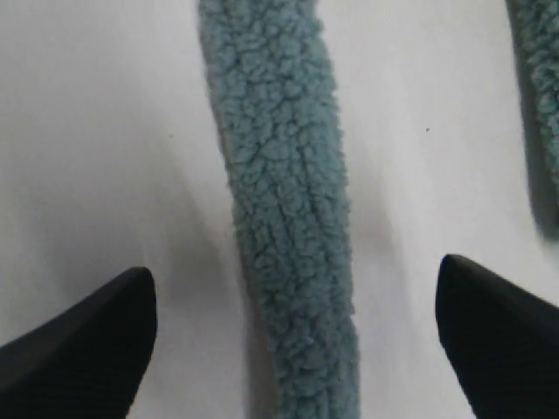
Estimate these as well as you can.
[INFO] camera depth of the surface at (329, 398): 4.8 inches
[INFO] further back: the surface at (362, 373) or the surface at (196, 75): the surface at (362, 373)
[INFO] depth reading for the surface at (524, 339): 3.1 inches
[INFO] further back: the surface at (92, 225) or the surface at (548, 372): the surface at (92, 225)
